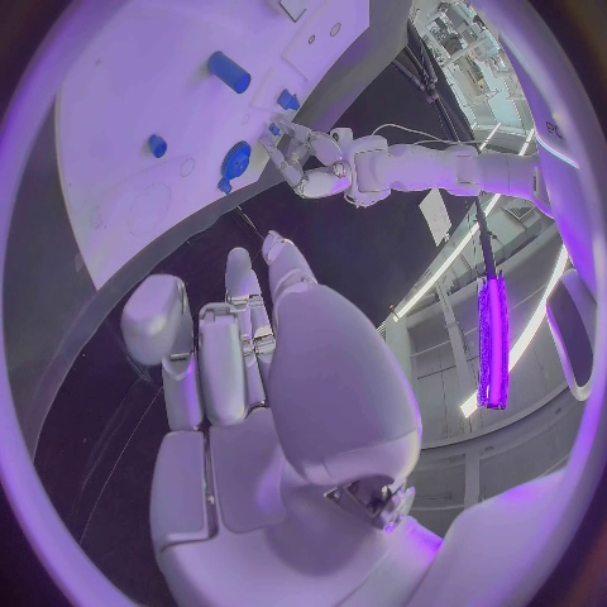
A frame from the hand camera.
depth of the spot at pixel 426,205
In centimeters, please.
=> Around 91 cm.
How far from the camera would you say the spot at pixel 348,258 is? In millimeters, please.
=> About 1105 mm from the camera.
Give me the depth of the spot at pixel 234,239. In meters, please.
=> That's 1.06 m.
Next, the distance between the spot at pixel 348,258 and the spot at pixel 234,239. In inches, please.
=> It comes to 30 in.
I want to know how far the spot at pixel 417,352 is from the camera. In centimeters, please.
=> About 242 cm.
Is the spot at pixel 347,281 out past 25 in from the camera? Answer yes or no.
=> yes
